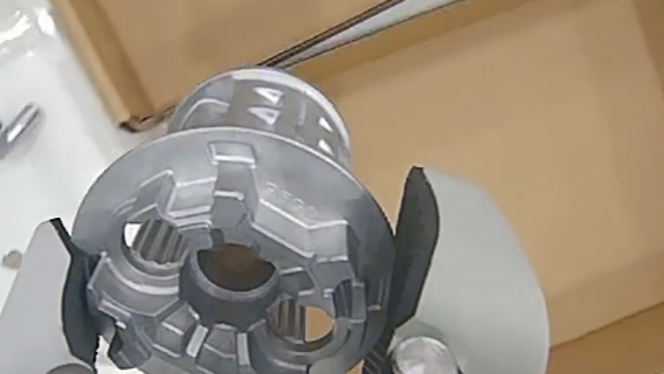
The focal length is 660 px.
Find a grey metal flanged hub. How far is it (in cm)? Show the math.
Position in the image: (238, 245)
Edge pixels: (96, 313), (367, 191)
Size in the image = √((367 − 96)² + (313 − 191)²) = 297 px
Physical size ≈ 4.9 cm
Distance = focal length × physical size / size in the image = 660 × 4.9 / 297 = 10.9 cm
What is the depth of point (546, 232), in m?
0.39
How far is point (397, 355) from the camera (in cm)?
8.7
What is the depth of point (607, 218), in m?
0.39
